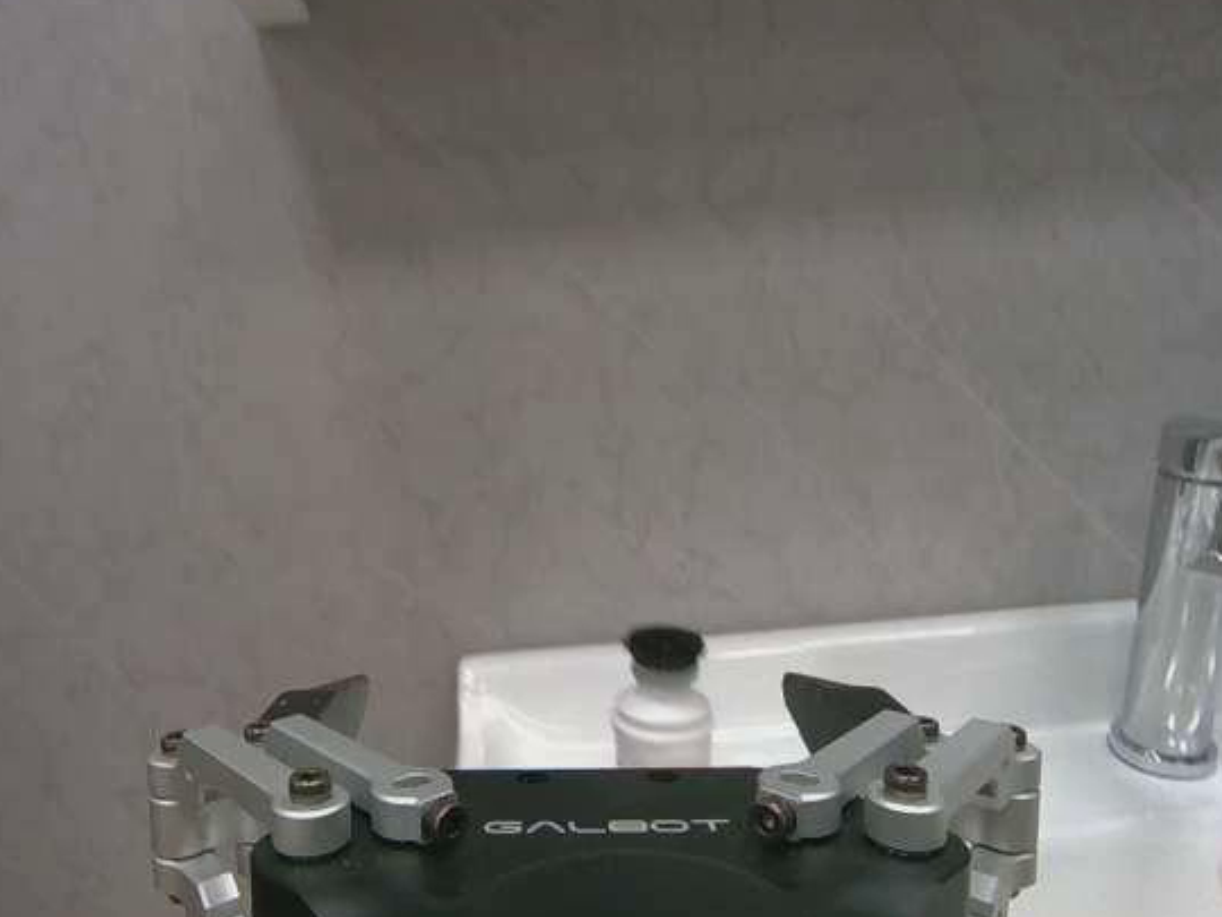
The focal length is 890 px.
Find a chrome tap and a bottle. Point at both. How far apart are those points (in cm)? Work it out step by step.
Chrome tap: at (1191, 601), depth ≈ 46.0 cm
Bottle: at (664, 703), depth ≈ 34.1 cm
Offset across the image ≈ 29.5 cm
Depth offset = 46.0 - 34.1 = 11.9 cm
Total distance = √(offset across the image² + depth offset²) = √(29.5² + 11.9²) = 31.8 cm
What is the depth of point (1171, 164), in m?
0.497
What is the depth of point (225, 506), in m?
0.528
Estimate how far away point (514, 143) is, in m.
0.487
